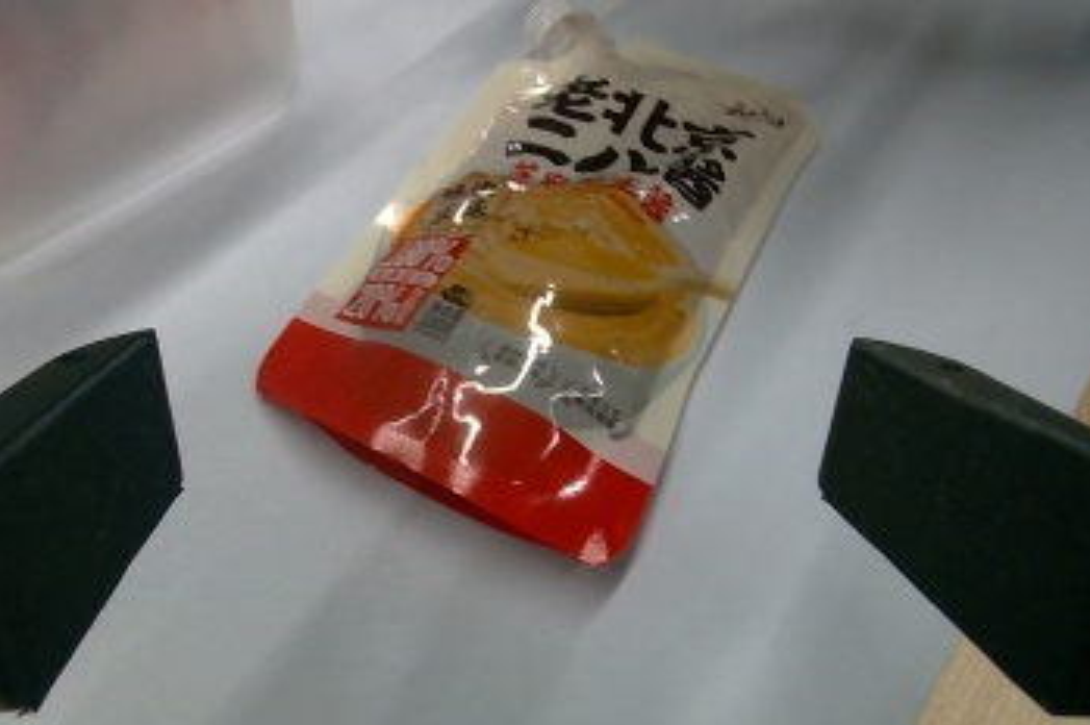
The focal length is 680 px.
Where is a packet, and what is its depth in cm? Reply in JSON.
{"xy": [491, 351], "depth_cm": 14.0}
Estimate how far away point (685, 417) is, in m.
0.154
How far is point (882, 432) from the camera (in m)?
0.084
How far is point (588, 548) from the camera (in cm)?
12.8
